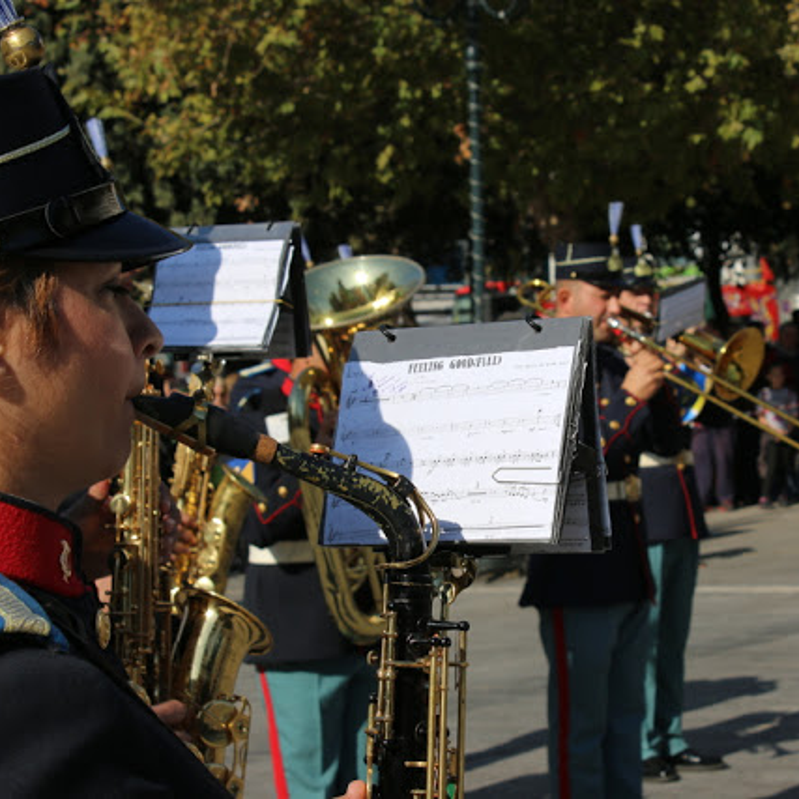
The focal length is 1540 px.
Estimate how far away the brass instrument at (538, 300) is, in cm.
730.9
